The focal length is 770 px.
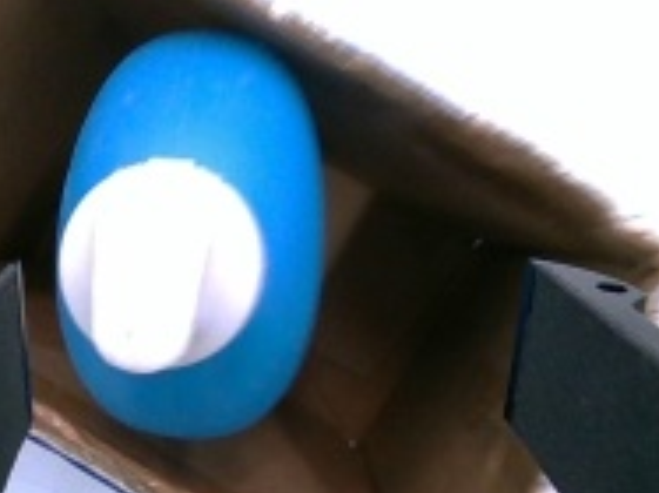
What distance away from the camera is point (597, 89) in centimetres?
31.8

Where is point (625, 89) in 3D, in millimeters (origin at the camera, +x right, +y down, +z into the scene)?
(111, -59, 319)

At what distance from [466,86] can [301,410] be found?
0.468 feet

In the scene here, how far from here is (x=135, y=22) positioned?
0.229 m

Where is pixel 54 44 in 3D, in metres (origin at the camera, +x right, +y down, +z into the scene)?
(-0.076, -0.056, 0.206)

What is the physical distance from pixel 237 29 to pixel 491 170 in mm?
64

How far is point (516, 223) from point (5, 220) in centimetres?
15.3

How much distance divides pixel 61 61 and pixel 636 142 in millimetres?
220

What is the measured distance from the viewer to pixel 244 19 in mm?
171

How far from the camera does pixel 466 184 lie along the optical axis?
0.202 m

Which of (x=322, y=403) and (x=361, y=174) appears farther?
(x=322, y=403)

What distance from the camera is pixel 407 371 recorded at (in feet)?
0.996

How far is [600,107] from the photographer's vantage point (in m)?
0.319

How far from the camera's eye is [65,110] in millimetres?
239

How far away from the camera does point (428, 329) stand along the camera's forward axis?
305 mm
